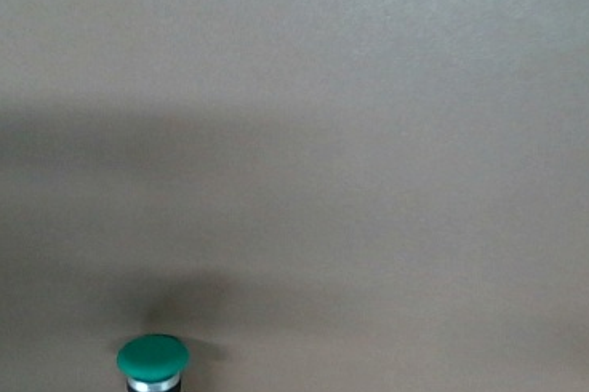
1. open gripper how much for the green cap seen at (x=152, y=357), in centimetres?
3.7 centimetres
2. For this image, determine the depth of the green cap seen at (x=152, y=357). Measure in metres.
0.331 metres
